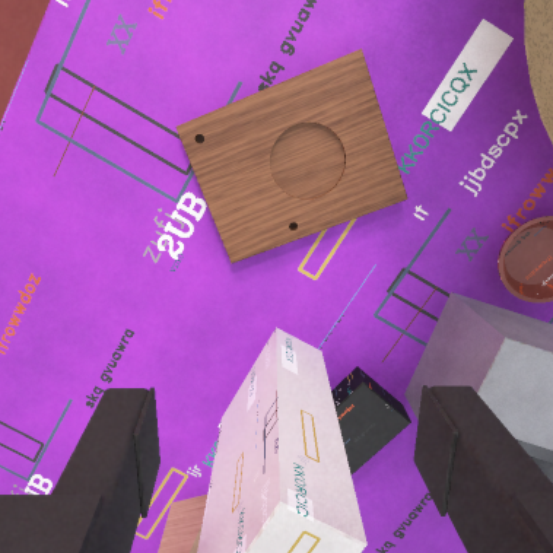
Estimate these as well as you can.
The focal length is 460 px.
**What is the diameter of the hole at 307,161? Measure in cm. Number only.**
4

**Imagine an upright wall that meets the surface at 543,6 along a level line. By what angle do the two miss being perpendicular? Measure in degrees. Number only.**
34

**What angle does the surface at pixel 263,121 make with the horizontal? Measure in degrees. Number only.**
0

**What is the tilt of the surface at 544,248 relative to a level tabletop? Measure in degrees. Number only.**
0

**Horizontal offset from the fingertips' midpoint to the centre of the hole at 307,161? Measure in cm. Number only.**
6

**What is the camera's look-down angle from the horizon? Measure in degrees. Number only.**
74

